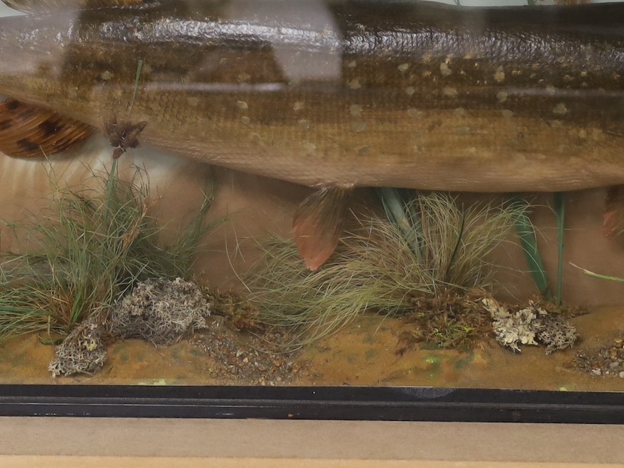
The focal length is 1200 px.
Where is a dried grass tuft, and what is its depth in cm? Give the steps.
Location: (385, 267)
Endpoints: (254, 304), (520, 212)
Apparent size = sqrt((520 - 254)^2 + (304 - 212)^2) = 281 px
Real size ≈ 21.7 cm
Depth = focal length * real size / apparent size = 1200 * 21.7 / 281 = 92.7 cm
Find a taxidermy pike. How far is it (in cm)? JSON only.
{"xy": [354, 84], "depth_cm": 89.6}
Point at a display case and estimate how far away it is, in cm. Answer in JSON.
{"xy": [376, 117], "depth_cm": 90.0}
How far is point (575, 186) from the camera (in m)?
0.926
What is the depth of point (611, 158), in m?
0.907
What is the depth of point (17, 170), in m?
0.939
